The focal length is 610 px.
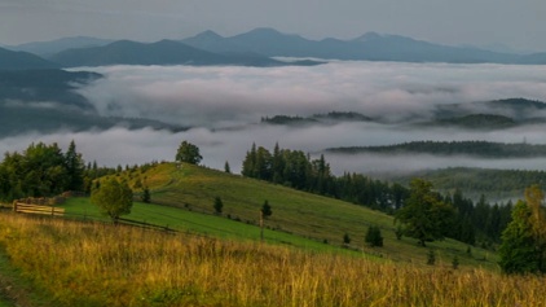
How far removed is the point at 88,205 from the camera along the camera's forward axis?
57.1 m

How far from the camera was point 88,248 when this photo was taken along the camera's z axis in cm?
1770

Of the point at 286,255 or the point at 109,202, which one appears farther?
the point at 109,202

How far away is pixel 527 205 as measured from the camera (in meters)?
69.8

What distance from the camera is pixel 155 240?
21.2m

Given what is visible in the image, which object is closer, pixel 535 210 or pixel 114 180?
pixel 114 180

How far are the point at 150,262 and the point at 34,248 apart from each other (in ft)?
19.7

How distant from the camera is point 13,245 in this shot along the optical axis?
22.0 metres

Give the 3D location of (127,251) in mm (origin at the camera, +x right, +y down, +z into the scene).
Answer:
(-4261, 2875, 17828)

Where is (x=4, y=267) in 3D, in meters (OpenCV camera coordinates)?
(-8.78, 3.73, 19.79)

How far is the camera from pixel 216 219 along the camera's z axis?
66.1 metres

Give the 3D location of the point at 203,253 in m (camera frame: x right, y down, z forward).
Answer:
(-2.04, 2.92, 18.01)

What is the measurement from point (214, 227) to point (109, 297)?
4199cm

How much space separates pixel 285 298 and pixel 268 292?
29.2 inches

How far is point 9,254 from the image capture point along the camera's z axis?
21.5 meters

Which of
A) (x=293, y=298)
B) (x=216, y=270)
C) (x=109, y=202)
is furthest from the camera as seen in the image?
(x=109, y=202)

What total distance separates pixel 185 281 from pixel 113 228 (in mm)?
17793

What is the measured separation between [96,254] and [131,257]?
96cm

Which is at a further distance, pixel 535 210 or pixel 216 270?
pixel 535 210

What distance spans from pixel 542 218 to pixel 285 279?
61.8 meters

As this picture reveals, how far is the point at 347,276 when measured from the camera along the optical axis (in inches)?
545

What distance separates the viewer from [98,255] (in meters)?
16.7

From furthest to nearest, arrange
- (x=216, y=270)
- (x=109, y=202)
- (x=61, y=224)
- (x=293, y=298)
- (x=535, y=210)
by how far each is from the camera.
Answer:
(x=535, y=210), (x=109, y=202), (x=61, y=224), (x=216, y=270), (x=293, y=298)
